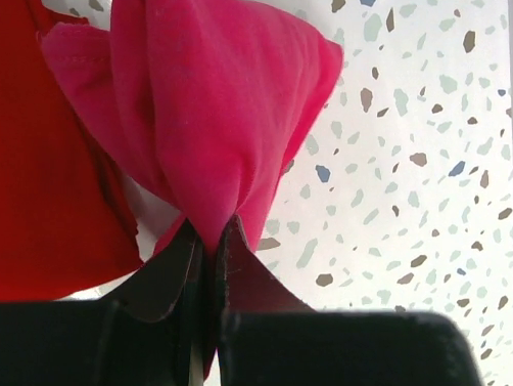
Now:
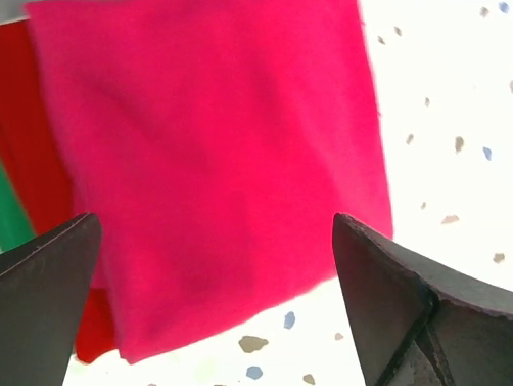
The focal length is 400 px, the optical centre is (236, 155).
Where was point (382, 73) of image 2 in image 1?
hidden
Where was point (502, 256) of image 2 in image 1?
[328, 278]
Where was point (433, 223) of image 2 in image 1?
hidden
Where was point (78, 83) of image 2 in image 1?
out of view
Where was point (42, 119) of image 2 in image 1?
out of view
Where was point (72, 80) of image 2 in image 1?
out of view
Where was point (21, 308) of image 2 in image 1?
on the gripper
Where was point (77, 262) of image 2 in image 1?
on the gripper
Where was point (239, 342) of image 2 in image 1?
out of view
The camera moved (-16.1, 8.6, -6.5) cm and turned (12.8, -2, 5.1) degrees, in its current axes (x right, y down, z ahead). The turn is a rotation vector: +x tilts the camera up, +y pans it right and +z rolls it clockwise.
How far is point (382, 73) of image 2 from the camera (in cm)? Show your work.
Match in image 1: hidden, so can't triangulate
Depth by eye: about 35.3 cm
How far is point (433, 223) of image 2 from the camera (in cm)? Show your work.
Match in image 1: hidden, so can't triangulate
Depth by eye: about 37.9 cm
